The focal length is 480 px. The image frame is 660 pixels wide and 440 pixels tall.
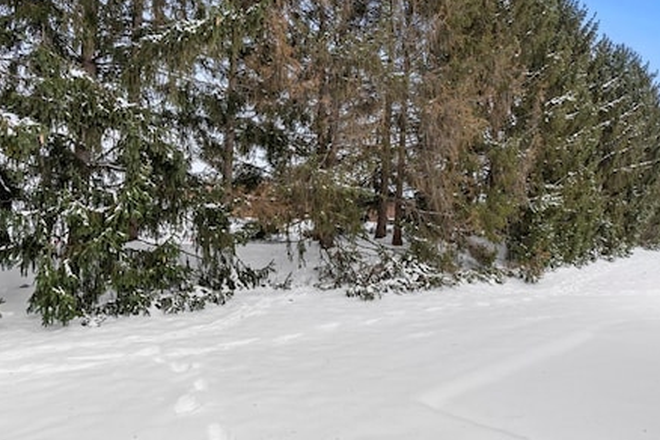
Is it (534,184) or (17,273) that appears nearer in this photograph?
(17,273)

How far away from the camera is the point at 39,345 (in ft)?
19.2

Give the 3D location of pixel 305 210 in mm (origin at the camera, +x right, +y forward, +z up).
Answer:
(-399, 8349, 164)

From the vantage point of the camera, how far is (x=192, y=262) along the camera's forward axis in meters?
8.67

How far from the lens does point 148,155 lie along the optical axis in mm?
7266

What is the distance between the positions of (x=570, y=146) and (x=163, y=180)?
445 inches

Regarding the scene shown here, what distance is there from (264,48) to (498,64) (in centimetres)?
475

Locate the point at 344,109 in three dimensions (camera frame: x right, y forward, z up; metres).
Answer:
(0.29, 8.91, 2.04)

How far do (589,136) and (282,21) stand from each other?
11059 mm

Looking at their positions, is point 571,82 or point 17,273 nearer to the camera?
point 17,273

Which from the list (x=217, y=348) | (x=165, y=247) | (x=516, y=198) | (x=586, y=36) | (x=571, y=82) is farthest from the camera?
(x=586, y=36)

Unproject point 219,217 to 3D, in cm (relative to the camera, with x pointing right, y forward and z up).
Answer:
(-169, 769, 3)

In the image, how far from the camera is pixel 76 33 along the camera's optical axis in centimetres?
718

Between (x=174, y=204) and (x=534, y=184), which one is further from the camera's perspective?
(x=534, y=184)

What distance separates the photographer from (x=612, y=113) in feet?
61.2

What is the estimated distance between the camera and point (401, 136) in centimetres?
956

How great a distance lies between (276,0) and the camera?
28.2 ft

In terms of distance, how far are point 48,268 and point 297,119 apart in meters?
4.74

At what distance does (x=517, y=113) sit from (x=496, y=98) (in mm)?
1947

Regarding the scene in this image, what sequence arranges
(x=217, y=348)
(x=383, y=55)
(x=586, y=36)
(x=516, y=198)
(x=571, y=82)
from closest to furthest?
(x=217, y=348) < (x=383, y=55) < (x=516, y=198) < (x=571, y=82) < (x=586, y=36)

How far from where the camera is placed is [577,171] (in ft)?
46.0

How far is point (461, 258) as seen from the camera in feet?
34.8

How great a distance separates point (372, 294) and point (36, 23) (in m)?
6.41
